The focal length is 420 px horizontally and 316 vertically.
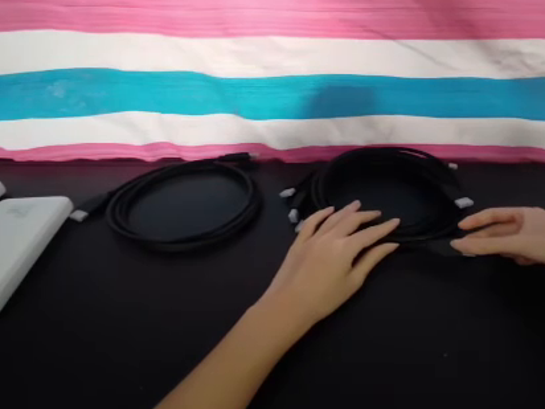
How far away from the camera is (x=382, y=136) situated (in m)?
0.499

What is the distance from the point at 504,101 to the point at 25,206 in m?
0.518

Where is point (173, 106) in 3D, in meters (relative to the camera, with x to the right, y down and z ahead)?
(-0.114, -0.144, 0.481)

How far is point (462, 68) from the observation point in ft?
1.213

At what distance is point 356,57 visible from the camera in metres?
0.376

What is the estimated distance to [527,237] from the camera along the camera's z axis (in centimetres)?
35.0

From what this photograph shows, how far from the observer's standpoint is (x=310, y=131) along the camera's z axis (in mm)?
494

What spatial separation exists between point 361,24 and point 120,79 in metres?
0.268

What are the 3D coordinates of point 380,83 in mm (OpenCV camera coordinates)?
(110, -160, 406)

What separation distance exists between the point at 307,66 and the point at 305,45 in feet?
0.098

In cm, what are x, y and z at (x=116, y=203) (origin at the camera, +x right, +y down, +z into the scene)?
(-16.1, -0.7, 50.1)

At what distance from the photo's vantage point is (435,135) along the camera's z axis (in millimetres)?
486

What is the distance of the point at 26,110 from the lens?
1.685 feet

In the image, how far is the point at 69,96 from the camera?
0.487 meters

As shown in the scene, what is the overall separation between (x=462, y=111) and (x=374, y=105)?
0.103 m

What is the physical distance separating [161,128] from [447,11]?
0.371 metres

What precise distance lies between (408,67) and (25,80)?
410 millimetres

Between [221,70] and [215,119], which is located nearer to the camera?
[221,70]

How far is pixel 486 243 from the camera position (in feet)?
1.219
